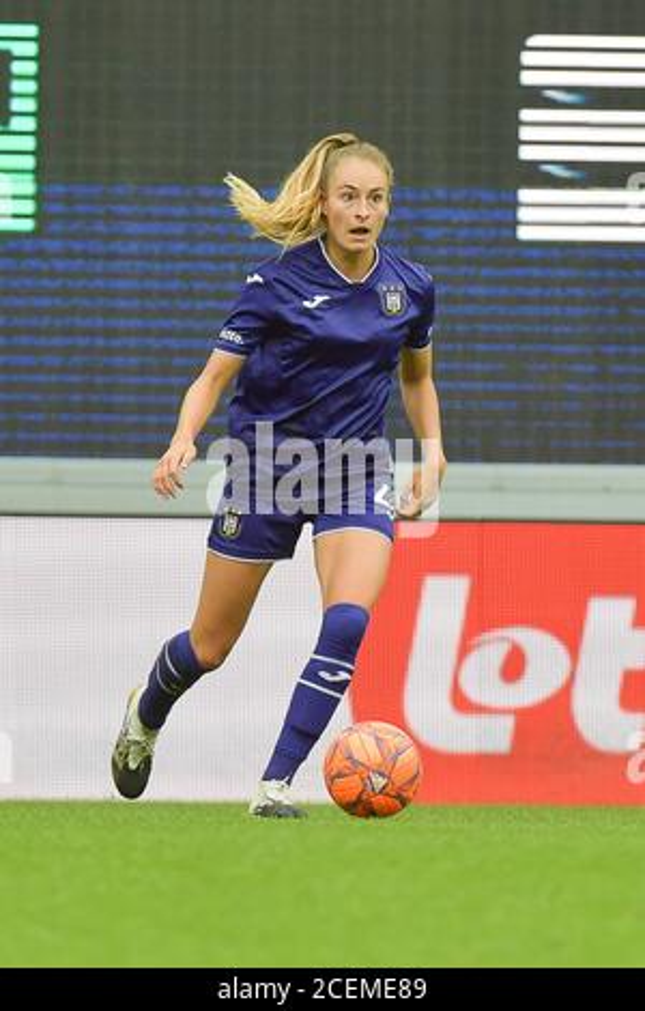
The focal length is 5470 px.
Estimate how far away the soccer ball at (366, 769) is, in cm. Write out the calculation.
Opposite edges: (323, 769), (421, 769)
Actual span ≈ 28.2 cm
Span in the image = 421 - 323 = 98 px
Depth = focal length * actual span / span in the image = 5470 * 28.2 / 98 = 1574.0 cm
